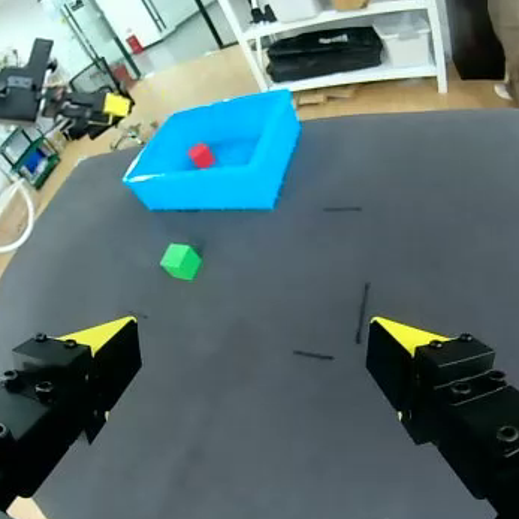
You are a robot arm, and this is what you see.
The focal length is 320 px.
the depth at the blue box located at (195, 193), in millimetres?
roughly 401 mm
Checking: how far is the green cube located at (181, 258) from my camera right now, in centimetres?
roughly 35.0 cm
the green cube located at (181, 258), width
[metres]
roughly 0.046 m
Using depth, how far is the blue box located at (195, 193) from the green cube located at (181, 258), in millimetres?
roughly 92 mm
